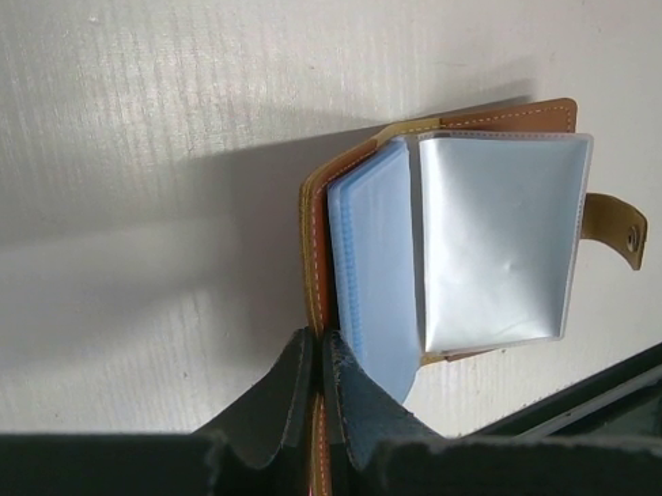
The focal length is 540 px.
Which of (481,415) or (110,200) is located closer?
(110,200)

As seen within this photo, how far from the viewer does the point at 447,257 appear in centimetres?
20.0

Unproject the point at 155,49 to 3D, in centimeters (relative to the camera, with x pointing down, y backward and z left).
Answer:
(-5.4, -14.7, 4.8)

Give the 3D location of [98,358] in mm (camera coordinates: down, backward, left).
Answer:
(33, -159, 71)

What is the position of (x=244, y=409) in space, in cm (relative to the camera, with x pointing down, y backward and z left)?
(2.7, -8.7, 1.4)

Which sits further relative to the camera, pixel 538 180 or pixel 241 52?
pixel 538 180

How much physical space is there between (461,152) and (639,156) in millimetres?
135

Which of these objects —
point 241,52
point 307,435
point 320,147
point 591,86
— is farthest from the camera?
point 591,86

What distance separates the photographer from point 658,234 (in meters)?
0.296

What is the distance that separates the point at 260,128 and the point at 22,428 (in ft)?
0.377

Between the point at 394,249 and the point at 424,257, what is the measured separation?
0.031 meters

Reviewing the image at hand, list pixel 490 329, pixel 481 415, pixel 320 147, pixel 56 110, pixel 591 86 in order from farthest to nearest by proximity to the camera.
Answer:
pixel 481 415, pixel 591 86, pixel 490 329, pixel 320 147, pixel 56 110

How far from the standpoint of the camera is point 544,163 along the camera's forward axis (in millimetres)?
195

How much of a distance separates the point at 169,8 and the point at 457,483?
0.488ft

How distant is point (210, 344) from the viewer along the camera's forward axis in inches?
6.96

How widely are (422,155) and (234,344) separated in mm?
92

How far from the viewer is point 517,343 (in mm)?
220

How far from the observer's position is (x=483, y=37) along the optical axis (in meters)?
0.202

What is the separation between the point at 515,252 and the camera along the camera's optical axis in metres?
0.205

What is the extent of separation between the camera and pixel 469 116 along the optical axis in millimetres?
202

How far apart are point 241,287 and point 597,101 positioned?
18.1cm

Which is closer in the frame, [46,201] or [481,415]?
[46,201]

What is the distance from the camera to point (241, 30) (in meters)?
0.157
